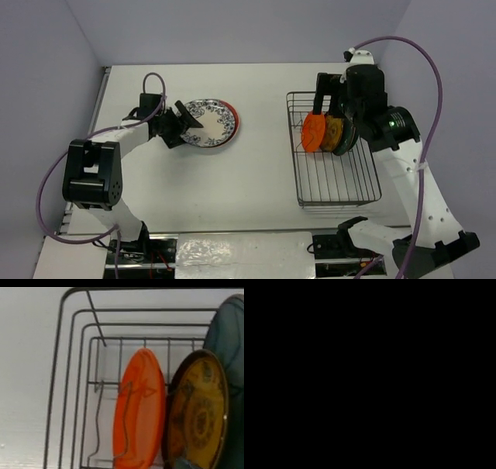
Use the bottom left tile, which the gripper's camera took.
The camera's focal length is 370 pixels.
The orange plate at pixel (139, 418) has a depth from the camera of 37.9 centimetres.
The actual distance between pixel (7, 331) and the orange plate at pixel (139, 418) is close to 25.6 centimetres.
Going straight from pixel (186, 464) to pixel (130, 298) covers 41.7 centimetres.
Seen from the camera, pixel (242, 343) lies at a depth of 31.6 centimetres.
